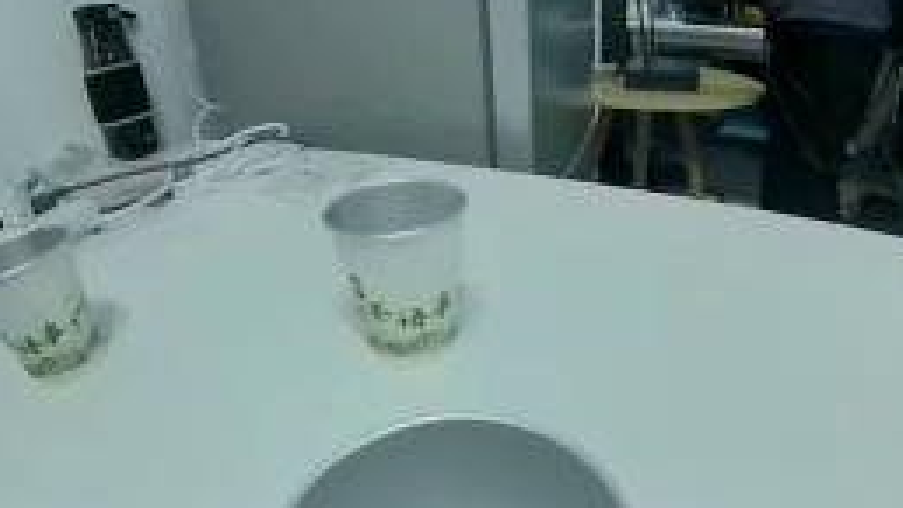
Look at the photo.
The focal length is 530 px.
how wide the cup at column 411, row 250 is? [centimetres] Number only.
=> 5.8
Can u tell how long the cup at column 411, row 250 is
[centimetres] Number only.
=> 9.9
